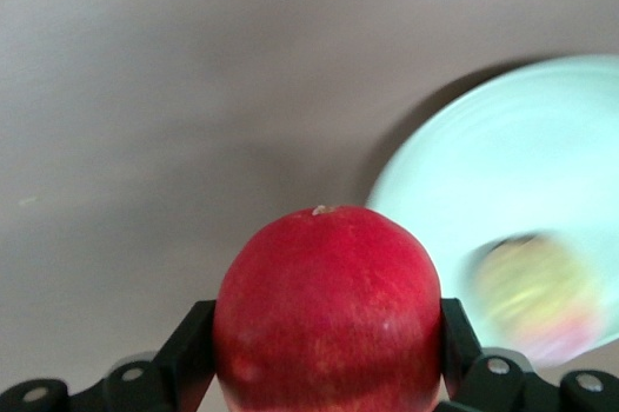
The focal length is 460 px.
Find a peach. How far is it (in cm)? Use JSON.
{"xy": [539, 306], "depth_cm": 26.8}
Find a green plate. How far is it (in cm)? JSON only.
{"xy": [590, 160], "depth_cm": 28.7}
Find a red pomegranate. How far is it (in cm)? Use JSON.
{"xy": [327, 318], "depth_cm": 12.3}
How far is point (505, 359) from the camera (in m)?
0.111
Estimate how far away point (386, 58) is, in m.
0.259
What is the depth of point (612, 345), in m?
0.371
